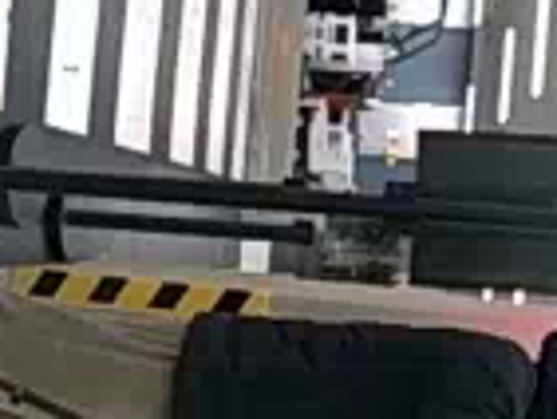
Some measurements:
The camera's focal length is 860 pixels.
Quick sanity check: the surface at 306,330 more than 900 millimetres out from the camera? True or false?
True
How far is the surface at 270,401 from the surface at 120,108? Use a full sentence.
Between the surface at 270,401 and the surface at 120,108, the distance is 225.9 centimetres.
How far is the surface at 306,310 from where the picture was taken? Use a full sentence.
The camera is separated from the surface at 306,310 by 245.8 centimetres.
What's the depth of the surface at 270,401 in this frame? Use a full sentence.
The surface at 270,401 is at a depth of 150.8 centimetres.
